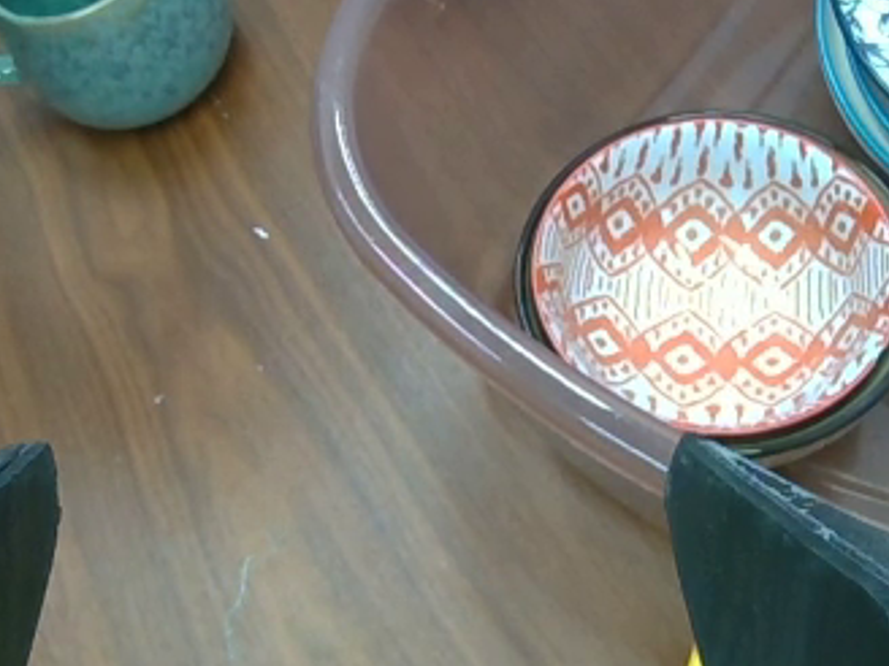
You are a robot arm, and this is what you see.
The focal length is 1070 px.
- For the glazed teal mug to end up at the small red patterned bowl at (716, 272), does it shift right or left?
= right
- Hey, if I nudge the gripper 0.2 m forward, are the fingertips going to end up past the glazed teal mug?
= No.
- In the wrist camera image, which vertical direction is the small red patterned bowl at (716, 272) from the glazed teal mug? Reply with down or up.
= down
